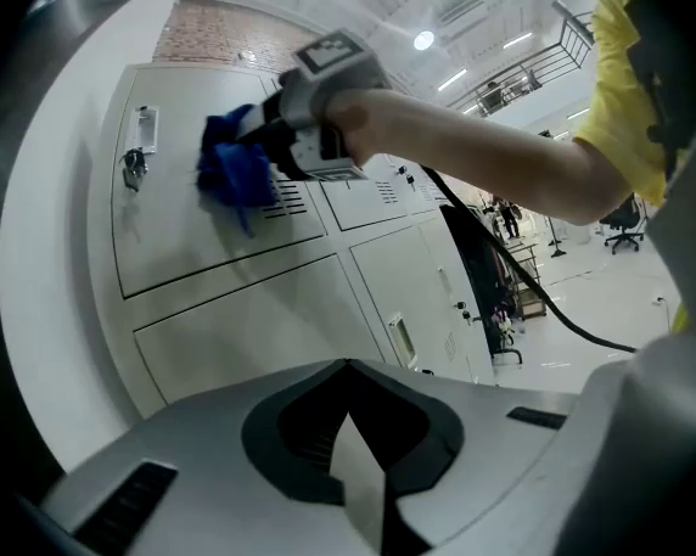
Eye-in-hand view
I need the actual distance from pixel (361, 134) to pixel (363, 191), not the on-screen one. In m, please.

About 0.225 meters.

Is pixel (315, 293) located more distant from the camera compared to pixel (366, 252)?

No.

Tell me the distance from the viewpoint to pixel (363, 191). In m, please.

About 0.362 meters.

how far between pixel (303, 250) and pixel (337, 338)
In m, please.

About 0.129 meters.

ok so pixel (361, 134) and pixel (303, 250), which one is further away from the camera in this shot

Pixel (303, 250).

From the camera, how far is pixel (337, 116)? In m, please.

About 0.135 meters.

